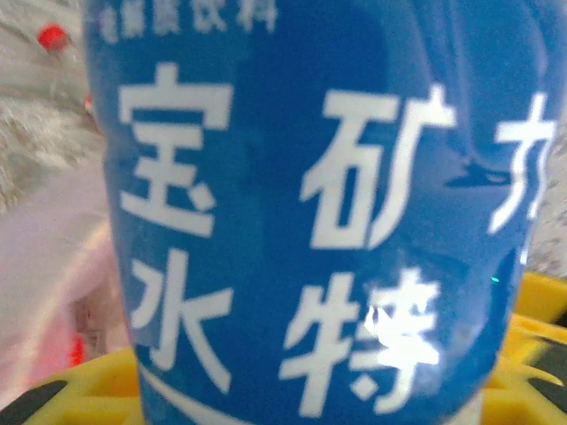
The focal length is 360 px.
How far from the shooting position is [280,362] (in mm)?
51

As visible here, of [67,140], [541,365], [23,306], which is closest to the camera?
[541,365]

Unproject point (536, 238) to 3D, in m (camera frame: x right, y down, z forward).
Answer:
(0.395, 0.040, 0.541)

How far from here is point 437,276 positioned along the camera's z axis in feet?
0.18

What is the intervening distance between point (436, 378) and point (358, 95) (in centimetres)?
4.5

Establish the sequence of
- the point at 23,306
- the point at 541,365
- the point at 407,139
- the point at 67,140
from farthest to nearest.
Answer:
the point at 67,140 > the point at 23,306 > the point at 541,365 > the point at 407,139

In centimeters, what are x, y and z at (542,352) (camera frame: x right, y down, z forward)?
(10.7, 5.8, 14.3)

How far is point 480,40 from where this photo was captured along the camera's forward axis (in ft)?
0.16

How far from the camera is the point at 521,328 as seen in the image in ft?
0.51

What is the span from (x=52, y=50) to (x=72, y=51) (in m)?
0.04

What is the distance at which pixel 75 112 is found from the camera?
0.43m

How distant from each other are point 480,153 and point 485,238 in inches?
0.55

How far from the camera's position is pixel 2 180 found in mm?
361

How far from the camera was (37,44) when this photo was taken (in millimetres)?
421

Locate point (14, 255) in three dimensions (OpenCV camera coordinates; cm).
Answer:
(-26.7, 4.3, 35.1)

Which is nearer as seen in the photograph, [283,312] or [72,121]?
[283,312]

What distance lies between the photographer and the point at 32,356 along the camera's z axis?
33.7 centimetres

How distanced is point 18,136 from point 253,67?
444 mm

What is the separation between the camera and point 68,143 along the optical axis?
41.4cm

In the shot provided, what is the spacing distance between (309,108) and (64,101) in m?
0.48

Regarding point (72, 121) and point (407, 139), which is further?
point (72, 121)

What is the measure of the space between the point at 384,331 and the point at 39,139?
0.46 meters
